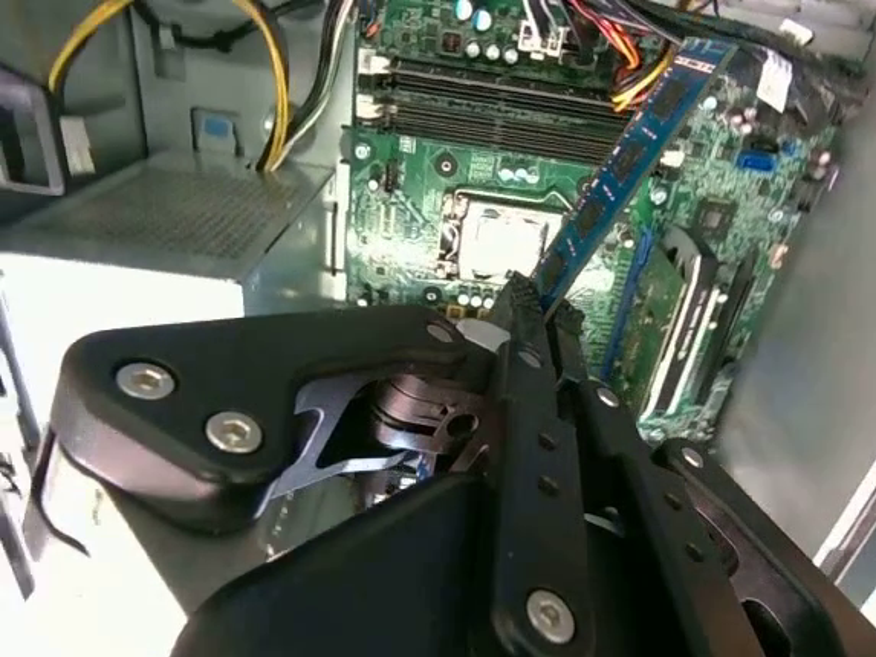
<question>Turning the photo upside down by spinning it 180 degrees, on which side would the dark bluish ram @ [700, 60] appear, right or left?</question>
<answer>left</answer>
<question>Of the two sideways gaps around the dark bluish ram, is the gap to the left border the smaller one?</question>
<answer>no</answer>
